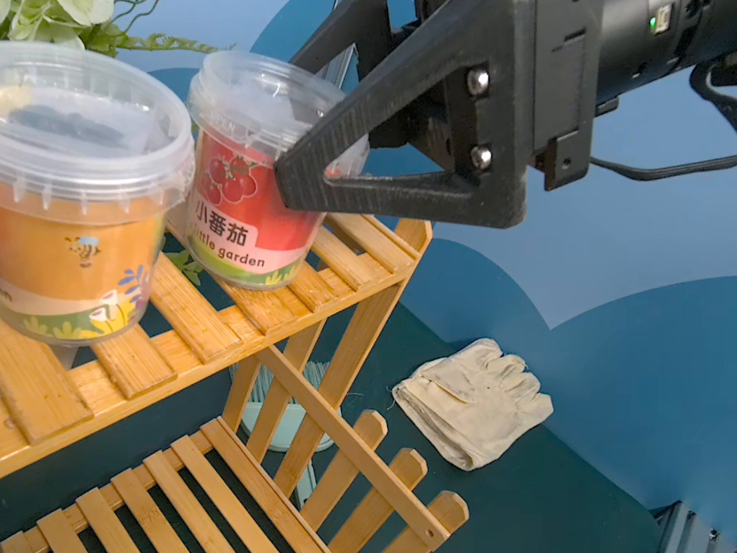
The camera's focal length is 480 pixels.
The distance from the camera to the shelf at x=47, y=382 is 13.4 centimeters.
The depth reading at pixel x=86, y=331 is 14.4 centimeters.
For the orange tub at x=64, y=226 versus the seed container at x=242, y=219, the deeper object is the seed container.
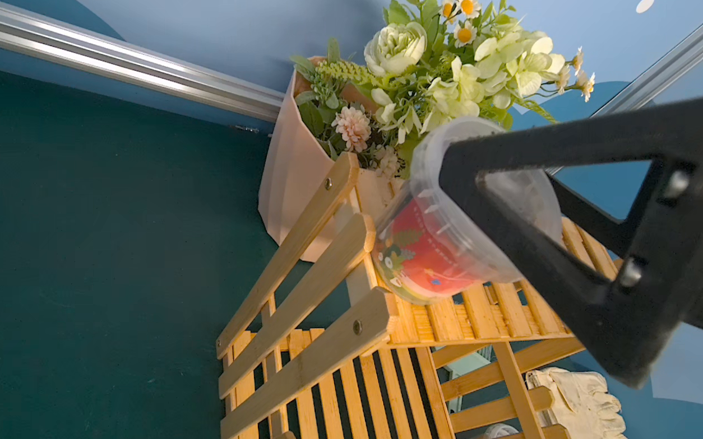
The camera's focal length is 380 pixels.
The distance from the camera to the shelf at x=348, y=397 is 42.1 centimeters.
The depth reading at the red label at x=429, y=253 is 15.9 centimeters.
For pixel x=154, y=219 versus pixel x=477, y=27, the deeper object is pixel x=154, y=219.
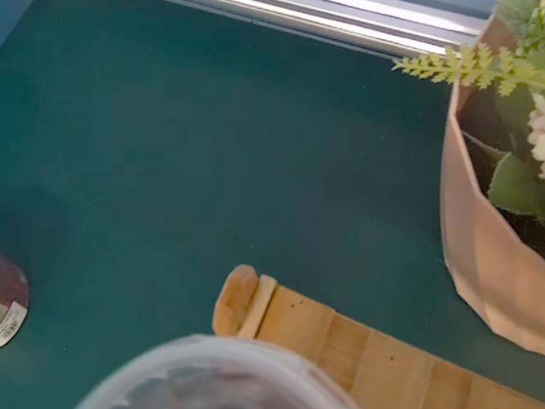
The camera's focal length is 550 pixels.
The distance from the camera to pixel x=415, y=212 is 47.9 centimeters.
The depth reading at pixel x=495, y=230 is 28.1 centimeters.
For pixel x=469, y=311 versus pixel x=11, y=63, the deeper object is pixel x=11, y=63.
